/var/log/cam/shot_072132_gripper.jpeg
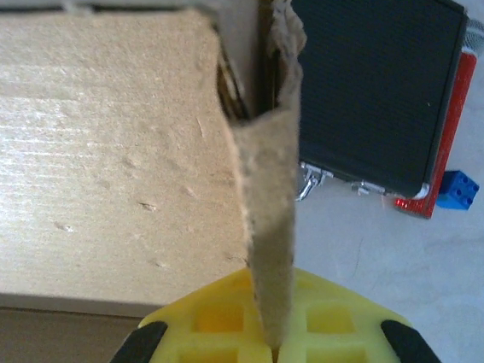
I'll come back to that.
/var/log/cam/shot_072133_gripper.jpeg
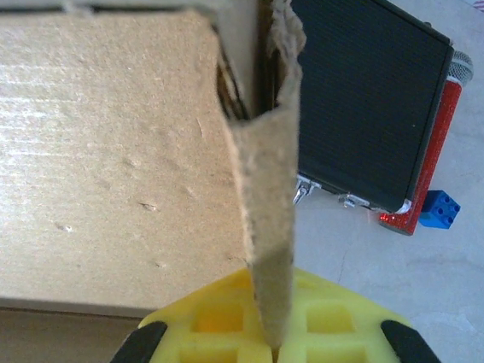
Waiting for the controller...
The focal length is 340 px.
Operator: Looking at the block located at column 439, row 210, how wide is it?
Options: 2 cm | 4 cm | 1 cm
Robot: 4 cm
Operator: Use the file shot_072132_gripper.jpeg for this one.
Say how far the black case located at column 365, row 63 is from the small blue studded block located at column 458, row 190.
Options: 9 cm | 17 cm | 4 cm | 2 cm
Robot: 17 cm
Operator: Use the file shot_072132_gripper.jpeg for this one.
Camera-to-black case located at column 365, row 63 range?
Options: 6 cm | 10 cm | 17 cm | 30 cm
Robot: 30 cm
